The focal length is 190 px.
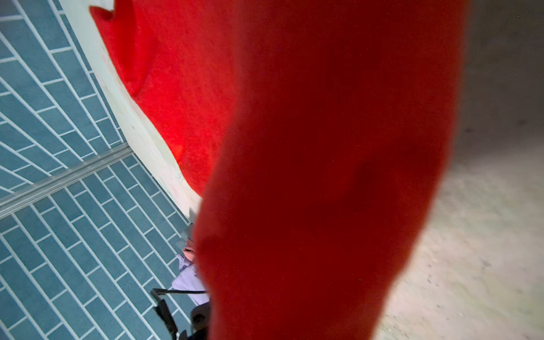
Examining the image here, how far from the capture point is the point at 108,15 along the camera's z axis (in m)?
0.177

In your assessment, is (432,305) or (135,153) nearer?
(432,305)

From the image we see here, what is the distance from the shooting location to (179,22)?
11.6 centimetres

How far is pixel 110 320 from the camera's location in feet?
1.809

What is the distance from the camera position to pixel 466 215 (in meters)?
0.076

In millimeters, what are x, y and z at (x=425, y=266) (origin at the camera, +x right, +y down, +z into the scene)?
(81, 45, 101)

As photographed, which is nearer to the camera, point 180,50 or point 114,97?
point 180,50

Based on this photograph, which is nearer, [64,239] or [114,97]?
[114,97]

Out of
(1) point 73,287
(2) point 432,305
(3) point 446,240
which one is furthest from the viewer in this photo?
(1) point 73,287

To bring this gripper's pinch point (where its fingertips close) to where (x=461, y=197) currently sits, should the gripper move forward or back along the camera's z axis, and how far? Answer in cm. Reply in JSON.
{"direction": "back", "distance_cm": 2.0}

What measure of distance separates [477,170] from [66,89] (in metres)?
0.673

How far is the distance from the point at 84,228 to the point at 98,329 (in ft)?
0.895

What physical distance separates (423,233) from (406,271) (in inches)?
1.30

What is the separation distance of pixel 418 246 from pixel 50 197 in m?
0.882

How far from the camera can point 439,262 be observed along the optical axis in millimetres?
95

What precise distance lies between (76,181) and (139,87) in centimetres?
61.5

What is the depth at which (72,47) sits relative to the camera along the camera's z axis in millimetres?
381

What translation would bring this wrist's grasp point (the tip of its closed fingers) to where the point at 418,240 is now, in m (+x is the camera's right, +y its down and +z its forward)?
(0.073, -0.020, 0.001)

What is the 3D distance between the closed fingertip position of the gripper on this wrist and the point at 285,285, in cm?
1.1

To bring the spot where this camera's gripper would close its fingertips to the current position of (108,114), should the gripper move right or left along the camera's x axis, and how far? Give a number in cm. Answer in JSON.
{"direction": "left", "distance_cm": 48.1}

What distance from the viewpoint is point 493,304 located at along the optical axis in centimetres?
8.7

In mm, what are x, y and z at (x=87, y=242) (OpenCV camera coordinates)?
(-565, 190, 577)

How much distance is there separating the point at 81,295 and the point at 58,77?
0.539 metres

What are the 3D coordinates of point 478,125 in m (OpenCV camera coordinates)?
(0.065, -0.015, 0.060)

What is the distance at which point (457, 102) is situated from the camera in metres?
0.061

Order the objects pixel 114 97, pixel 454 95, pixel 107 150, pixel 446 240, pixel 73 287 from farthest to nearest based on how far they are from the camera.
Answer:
pixel 107 150
pixel 73 287
pixel 114 97
pixel 446 240
pixel 454 95

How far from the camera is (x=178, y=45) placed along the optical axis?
0.425 feet
